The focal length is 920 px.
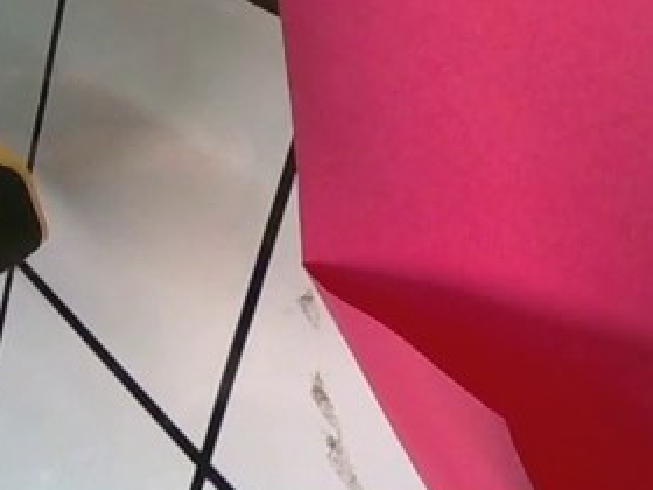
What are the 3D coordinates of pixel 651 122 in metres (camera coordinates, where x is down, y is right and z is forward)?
(-0.014, 0.038, 0.104)

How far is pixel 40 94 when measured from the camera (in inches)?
10.02

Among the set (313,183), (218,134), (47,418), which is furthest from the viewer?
(47,418)

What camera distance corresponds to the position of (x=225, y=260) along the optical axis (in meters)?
0.20

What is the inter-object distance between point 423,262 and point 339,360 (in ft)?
0.14

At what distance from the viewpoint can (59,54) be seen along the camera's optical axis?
24.6cm

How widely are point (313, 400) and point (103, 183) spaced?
87mm

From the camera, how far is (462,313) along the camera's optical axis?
0.446 ft

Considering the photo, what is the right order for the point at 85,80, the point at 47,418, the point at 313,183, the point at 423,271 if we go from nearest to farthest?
the point at 423,271 → the point at 313,183 → the point at 85,80 → the point at 47,418

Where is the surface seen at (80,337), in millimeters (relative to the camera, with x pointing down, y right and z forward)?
(24, -64, 246)

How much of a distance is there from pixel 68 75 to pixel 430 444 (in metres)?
0.15

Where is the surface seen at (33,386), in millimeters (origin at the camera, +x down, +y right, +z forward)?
(40, -83, 266)

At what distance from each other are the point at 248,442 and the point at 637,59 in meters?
0.12

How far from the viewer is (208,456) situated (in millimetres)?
207

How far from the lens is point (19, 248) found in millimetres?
170

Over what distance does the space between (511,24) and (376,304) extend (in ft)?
0.18

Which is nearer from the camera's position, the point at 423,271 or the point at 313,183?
the point at 423,271

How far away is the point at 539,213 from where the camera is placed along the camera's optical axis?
0.12 m

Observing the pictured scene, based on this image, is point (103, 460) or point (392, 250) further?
point (103, 460)

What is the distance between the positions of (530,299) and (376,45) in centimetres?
4.6

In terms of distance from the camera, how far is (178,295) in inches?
8.36

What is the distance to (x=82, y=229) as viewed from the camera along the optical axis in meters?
0.24

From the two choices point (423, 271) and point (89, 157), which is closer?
point (423, 271)
